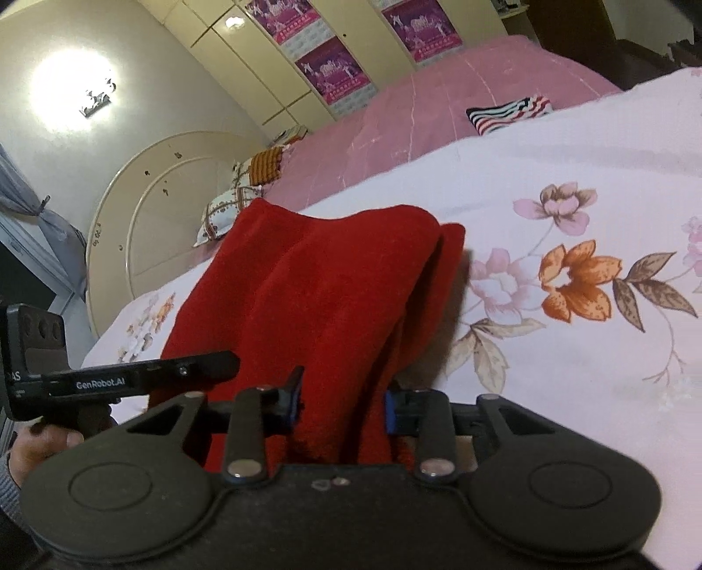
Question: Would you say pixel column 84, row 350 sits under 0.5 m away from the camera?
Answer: no

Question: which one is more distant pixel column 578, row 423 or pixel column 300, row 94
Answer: pixel column 300, row 94

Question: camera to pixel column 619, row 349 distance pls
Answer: 0.115 m

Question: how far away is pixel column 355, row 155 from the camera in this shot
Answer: 1.097 m

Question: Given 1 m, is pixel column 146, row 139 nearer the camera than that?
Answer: no

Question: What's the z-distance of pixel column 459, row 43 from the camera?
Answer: 1.631 m

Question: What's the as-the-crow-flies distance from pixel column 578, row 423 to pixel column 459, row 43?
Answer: 2.472 m

